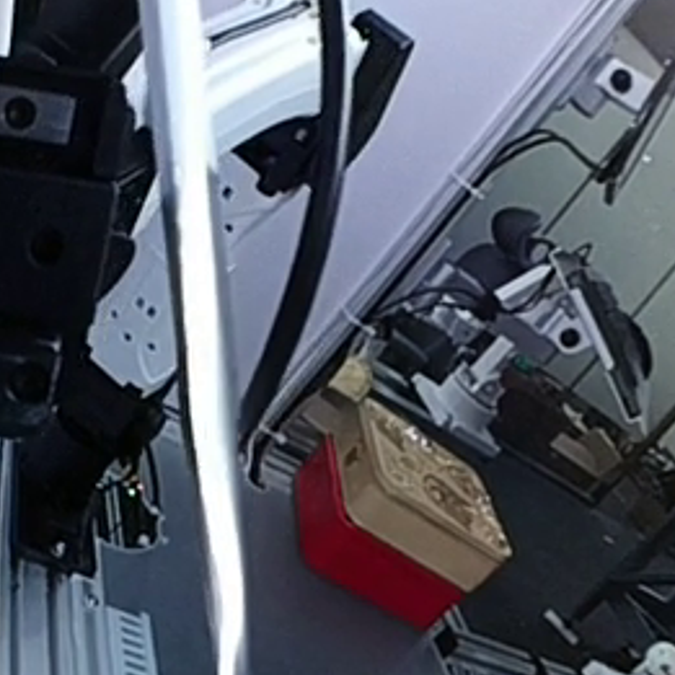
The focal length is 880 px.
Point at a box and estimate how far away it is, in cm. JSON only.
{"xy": [417, 500], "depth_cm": 86.4}
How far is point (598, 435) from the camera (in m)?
4.917
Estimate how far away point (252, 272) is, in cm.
88.8
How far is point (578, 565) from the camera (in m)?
4.045
